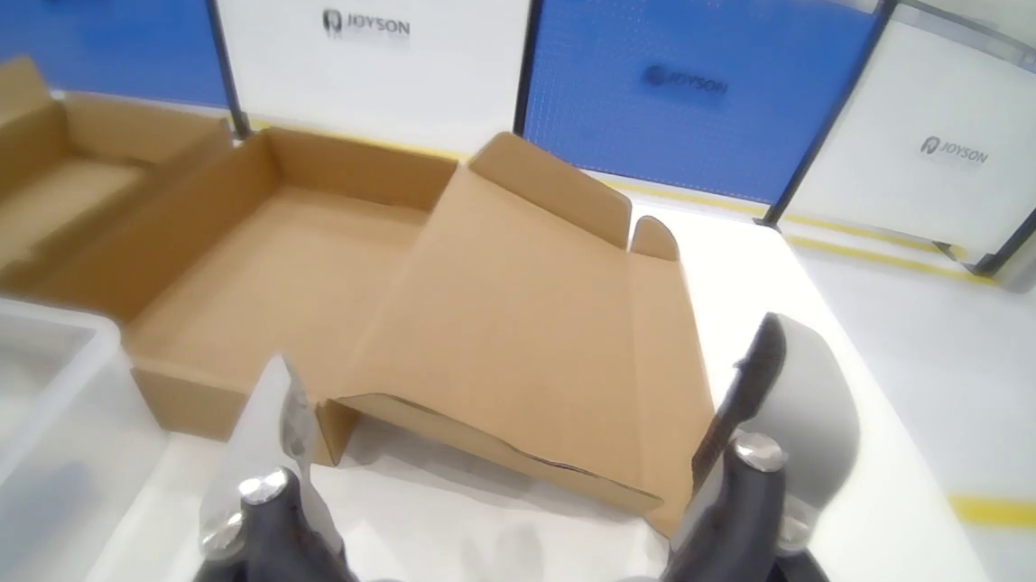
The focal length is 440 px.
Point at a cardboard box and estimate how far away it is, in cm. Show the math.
Pixel: (484, 305)
Opposite edges: (105, 232), (700, 356)
Span in pixels = sqrt((700 - 105)^2 + (356 - 232)^2) = 608 px
Actual span ≈ 48.8 cm
Depth = focal length * actual span / span in pixels = 440 * 48.8 / 608 = 35.3 cm
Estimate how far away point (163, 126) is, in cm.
44.9
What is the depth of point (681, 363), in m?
0.386
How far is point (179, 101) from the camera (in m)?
2.282
